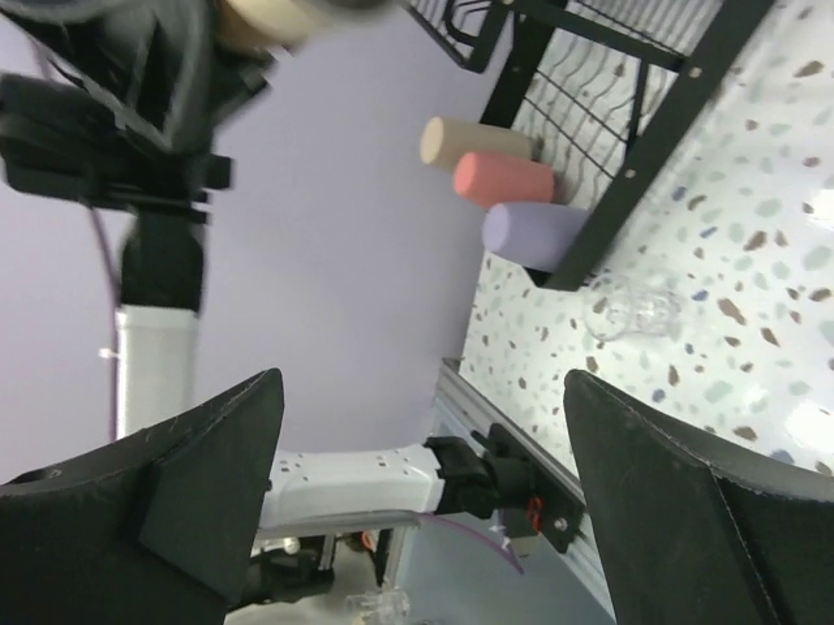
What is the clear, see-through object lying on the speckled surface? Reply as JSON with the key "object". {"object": "glass"}
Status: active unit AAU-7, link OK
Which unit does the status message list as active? Unit AAU-7
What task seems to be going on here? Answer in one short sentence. Robot arms seem to be moving cups at a black wire rack.
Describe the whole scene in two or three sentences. A tilted view from between two dark gripper fingers shows a speckled white surface with a black wire rack on it. Beige, pink and lavender cups lie in a row by the rack, and a clear glass sits nearby. White and black robot arms reach in from the left against a plain pale background.
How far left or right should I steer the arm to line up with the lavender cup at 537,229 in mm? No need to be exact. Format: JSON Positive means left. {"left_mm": -114}
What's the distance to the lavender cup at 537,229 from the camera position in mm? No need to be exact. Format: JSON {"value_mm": 527}
